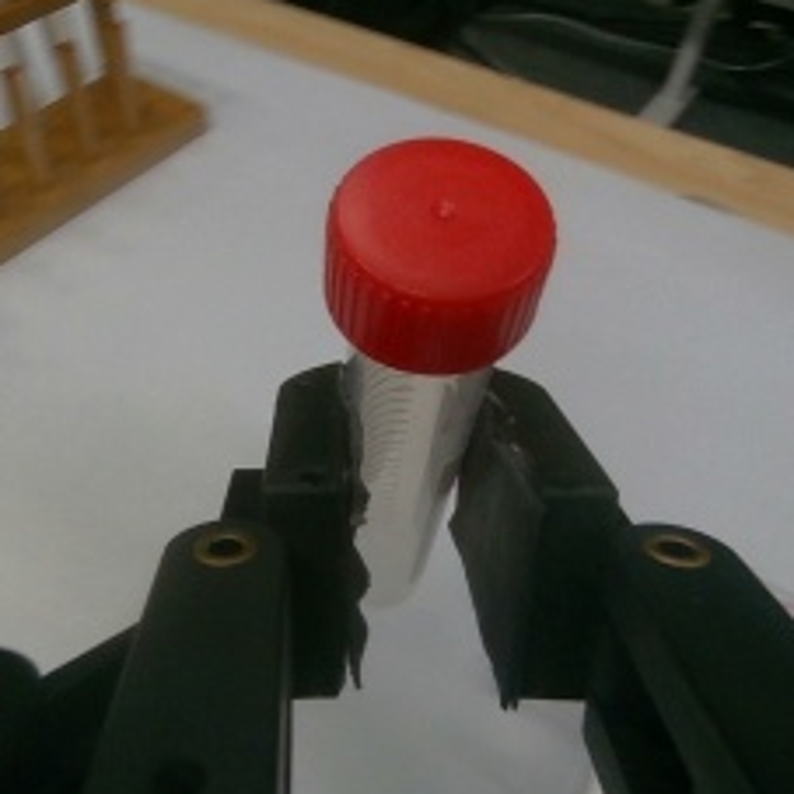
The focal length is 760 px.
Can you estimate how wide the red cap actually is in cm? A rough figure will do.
2 cm
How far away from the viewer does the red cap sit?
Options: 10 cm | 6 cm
6 cm
